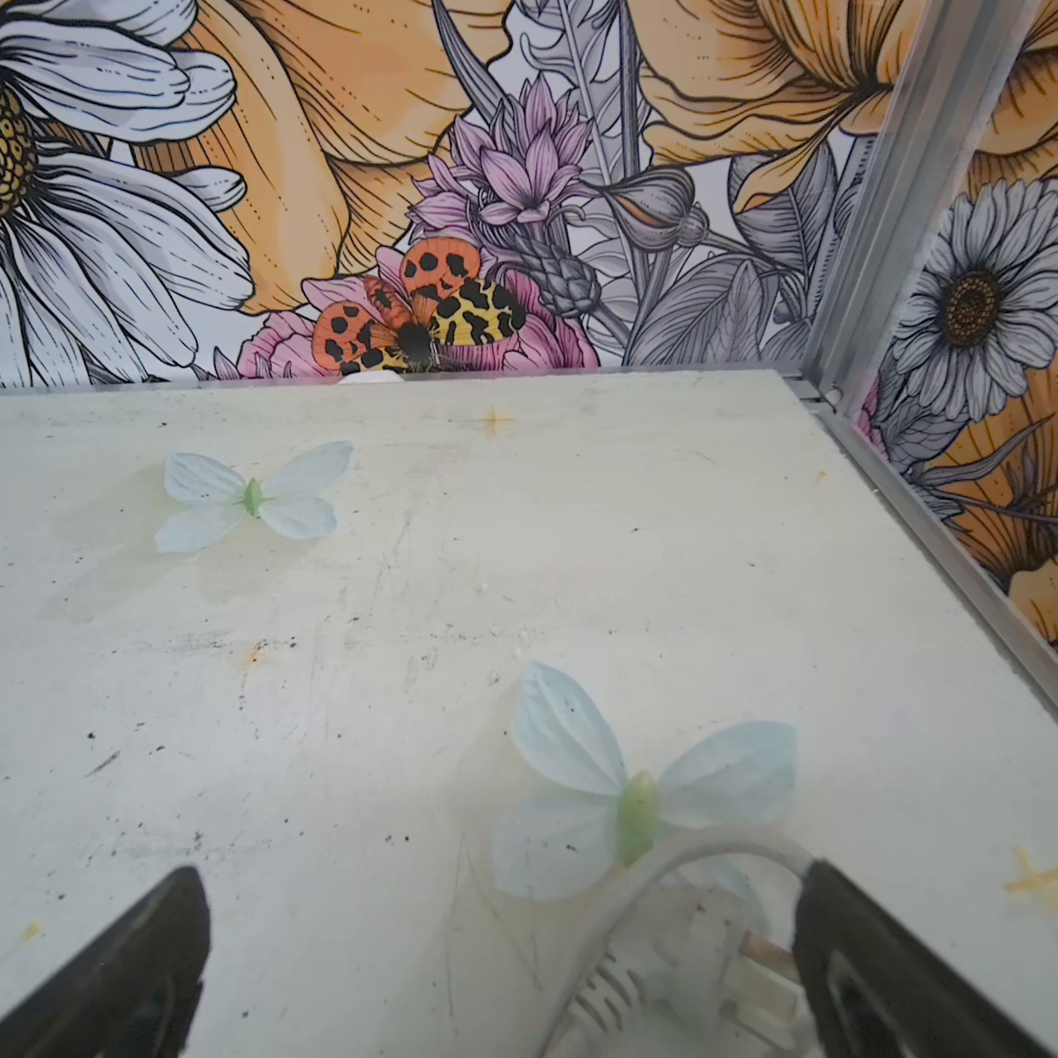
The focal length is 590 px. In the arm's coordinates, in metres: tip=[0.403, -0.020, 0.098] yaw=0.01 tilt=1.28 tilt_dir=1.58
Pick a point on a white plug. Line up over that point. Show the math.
White plug: at (670, 990)
Spot straight below the gripper: (498, 1034)
Offset right in the image ≈ 0.043 m
Offset up in the image ≈ 0.005 m
Image right, in the arm's axes = (cos(yaw), sin(yaw)) = (cos(0.01), sin(0.01)) = (1.000, 0.010)
Image up, in the arm's axes = (-sin(yaw), cos(yaw)) = (-0.010, 1.000)
Move = offset right * image right + offset up * image up = 0.043 * (1.000, 0.010) + 0.005 * (-0.010, 1.000) = (0.043, 0.005) m
Goal = tip + move = (0.403, -0.020) + (0.043, 0.005) = (0.446, -0.015) m
Length of the move = sqrt(0.043^2 + 0.005^2) = 0.043 m
Lined up before the move (within 0.02 m)? 0.043 >= 0.02, so no
